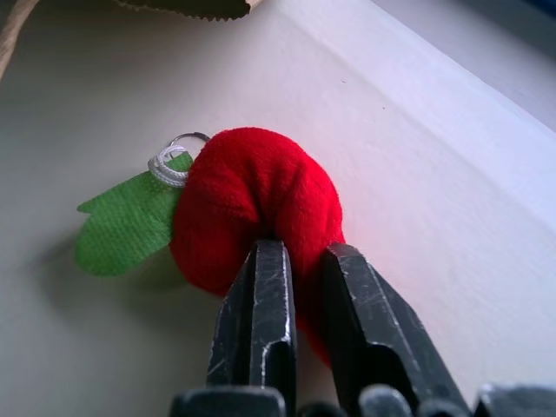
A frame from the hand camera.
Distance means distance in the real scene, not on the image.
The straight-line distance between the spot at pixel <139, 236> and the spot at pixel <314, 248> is 5.4 cm.
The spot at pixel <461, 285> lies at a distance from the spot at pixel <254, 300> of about 7.9 cm.
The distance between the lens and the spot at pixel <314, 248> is 8.5 cm.
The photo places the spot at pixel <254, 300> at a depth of 6.7 cm.
